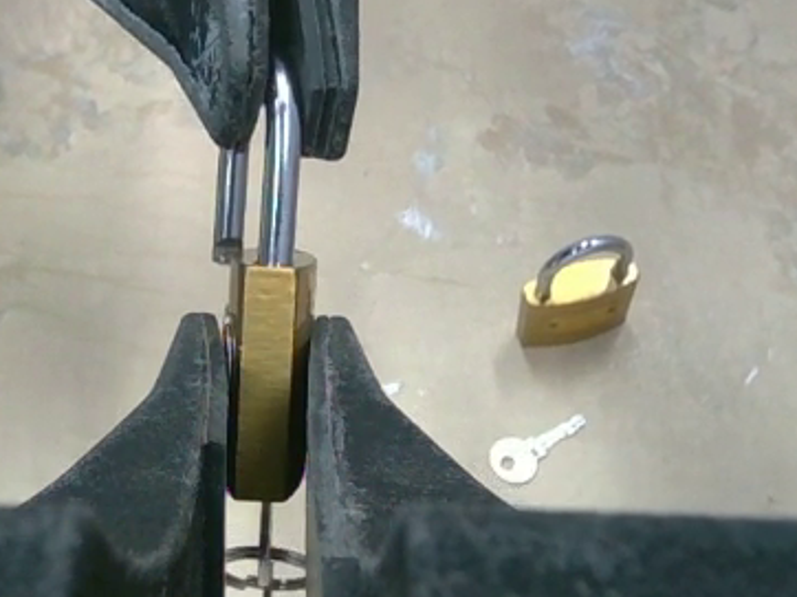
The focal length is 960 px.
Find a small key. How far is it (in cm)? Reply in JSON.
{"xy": [518, 452], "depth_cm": 39.8}
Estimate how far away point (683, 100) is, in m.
0.486
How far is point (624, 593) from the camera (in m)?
0.032
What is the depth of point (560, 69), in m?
0.508
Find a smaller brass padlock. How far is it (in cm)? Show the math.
Pixel: (575, 298)
Opposite edges: (520, 290), (632, 290)
Size in the image = 632 - 520 = 112 px
True size ~ 4.7 cm
Distance = focal length * true size / size in the image = 960 * 4.7 / 112 = 40.3 cm
